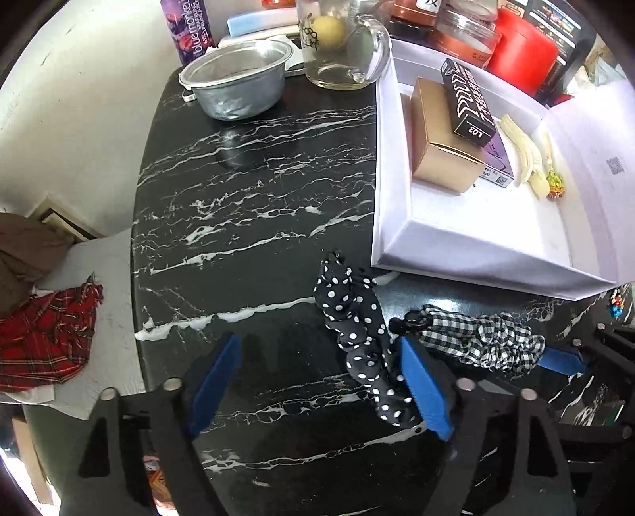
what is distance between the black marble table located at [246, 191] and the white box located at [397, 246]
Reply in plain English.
The distance separating the black marble table located at [246, 191] and the white box located at [397, 246] is roughly 107 mm.
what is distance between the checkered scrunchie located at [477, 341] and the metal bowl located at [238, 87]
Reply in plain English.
The distance separating the checkered scrunchie located at [477, 341] and the metal bowl located at [238, 87] is roughly 230 mm.
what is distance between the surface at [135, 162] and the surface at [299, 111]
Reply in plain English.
The distance separating the surface at [135, 162] and the surface at [299, 111] is roughly 441 mm.
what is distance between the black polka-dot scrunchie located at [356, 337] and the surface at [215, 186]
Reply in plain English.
The distance separating the black polka-dot scrunchie located at [356, 337] and the surface at [215, 186] is roughly 139 mm.
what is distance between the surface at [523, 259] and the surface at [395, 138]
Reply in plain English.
The distance separating the surface at [523, 259] and the surface at [395, 138] is roughly 96 mm.
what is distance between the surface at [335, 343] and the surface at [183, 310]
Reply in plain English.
The distance separating the surface at [335, 343] and the surface at [183, 310] is roughly 95 mm.
